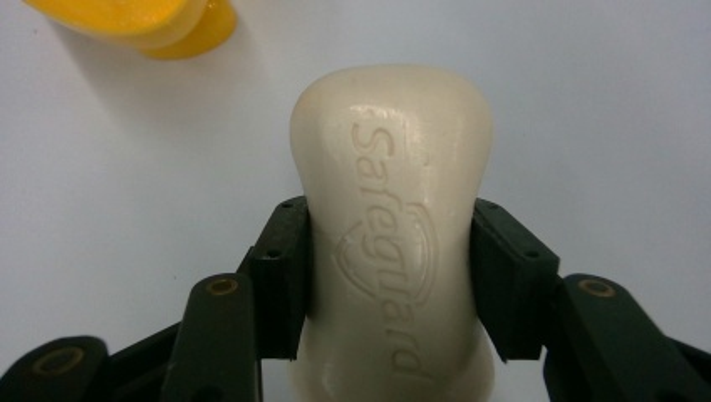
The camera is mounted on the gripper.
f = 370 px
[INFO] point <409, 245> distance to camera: 7.0 cm
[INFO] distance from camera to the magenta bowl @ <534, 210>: Not found
